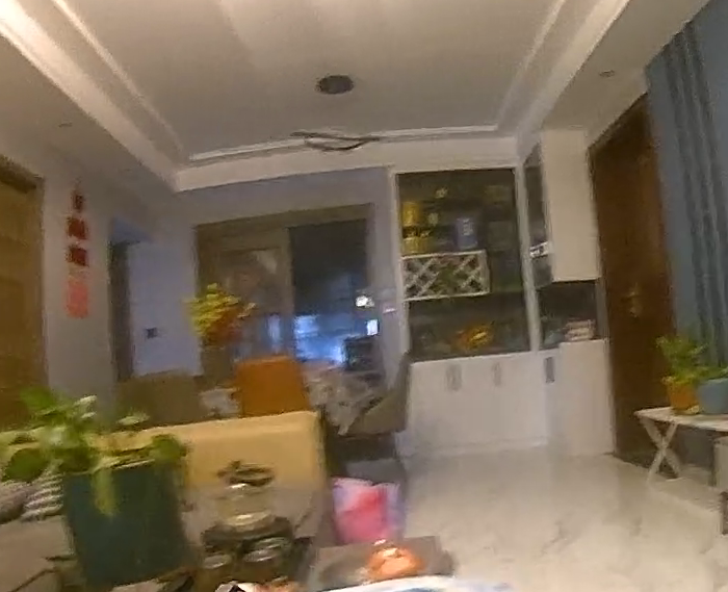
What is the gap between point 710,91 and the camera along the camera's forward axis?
2.700m

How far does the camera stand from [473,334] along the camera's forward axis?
517.4 cm

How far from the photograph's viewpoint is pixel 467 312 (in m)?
5.205

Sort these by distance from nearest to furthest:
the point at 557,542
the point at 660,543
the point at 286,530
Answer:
the point at 286,530, the point at 660,543, the point at 557,542

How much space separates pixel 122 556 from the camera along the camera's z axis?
737 mm

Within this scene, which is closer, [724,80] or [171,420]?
[724,80]

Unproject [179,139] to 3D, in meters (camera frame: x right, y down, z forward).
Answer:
(-1.460, -1.228, 4.771)

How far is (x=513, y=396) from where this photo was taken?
500.2 centimetres

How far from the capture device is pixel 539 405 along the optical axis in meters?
4.967

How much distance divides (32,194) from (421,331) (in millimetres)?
3178

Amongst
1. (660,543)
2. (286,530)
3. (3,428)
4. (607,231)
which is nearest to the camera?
(286,530)

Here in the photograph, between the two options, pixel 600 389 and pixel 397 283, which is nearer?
pixel 600 389

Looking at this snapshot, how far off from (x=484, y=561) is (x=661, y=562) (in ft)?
2.256

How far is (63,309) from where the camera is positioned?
3903mm

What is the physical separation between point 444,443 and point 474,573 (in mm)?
2853

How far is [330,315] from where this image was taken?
5322 millimetres

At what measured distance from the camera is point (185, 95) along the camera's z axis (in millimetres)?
4063

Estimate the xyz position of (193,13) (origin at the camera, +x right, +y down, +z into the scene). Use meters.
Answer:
(-0.966, -1.514, 3.130)

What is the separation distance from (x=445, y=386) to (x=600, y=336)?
129.5 cm

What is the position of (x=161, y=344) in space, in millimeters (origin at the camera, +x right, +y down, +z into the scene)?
(-1732, 350, 5290)

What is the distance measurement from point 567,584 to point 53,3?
3397 millimetres

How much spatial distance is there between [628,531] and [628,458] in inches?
65.04

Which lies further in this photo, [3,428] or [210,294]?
[210,294]
